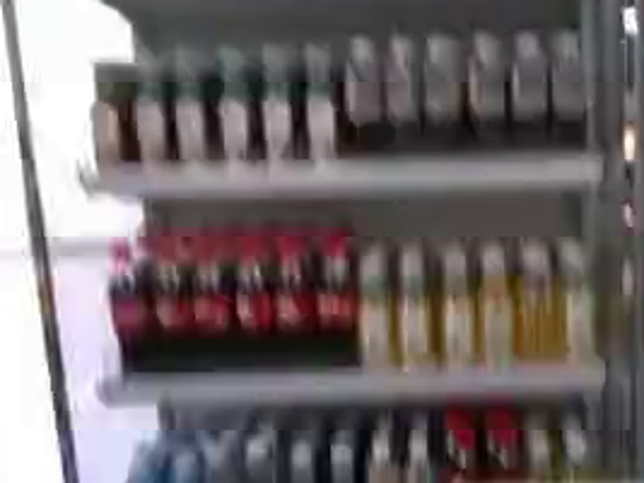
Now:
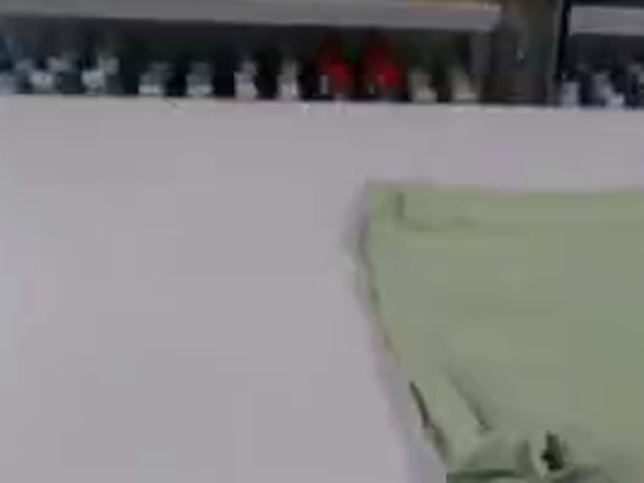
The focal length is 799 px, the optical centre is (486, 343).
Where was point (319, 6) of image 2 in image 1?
[446, 381]
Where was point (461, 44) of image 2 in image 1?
[575, 397]
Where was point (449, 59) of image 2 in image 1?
[565, 409]
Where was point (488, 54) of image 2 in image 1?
[600, 405]
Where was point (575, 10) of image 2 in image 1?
out of view
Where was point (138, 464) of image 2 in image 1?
out of view
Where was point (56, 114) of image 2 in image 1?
out of view
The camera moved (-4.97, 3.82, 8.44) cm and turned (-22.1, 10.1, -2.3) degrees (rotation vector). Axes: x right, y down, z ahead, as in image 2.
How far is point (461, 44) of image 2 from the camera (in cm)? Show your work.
Match in image 1: (575, 397)
Lens distortion: small
Corrected for the turn = (575, 397) rotated by (22.1, -10.1, 2.3) degrees = (437, 80)
Shift in y = 80 − 44 = 36 px
Pixels from centre = 80 − 343 = -263 px
Depth = (focal length × move down − pixels from centre × move ahead) / shift = (799 × 3.82 − (-263) × 8.44) / 36 = (3052.18 − (-2219.72)) / 36 = 5271.9 / 36 = 146.4 cm
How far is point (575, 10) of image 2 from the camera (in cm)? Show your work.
Match in image 1: out of view, so can't triangulate
Depth by eye ≈ 127.1 cm
